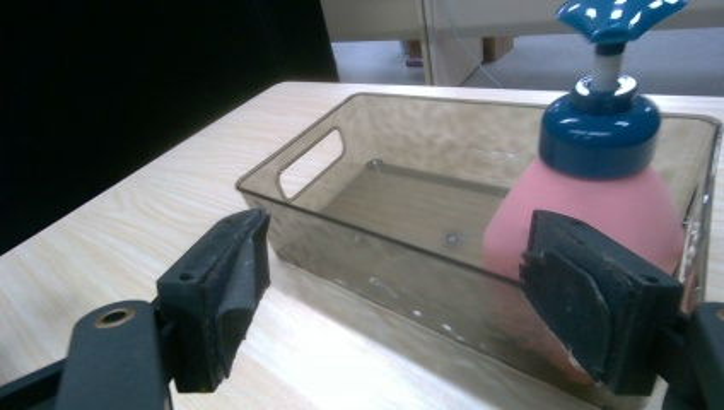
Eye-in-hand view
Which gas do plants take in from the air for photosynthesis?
Carbon dioxide

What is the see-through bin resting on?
It is resting on a light wood-grain table.

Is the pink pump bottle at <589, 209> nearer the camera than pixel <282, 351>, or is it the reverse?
The pink pump bottle at <589, 209>.

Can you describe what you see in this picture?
My dark gripper fingers are in front of a see-through brownish bin on a light wood-grain table, with a pink pump bottle with a blue top standing in the bin.

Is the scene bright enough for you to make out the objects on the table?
Yes, the table is well lit and the objects on it are easy to make out.

